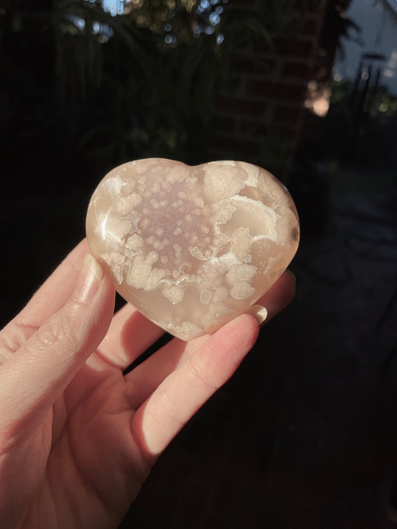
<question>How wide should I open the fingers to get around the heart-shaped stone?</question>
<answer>Close to 7.4 cm.</answer>
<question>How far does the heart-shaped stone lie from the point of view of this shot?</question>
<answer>18.2 cm or so.</answer>
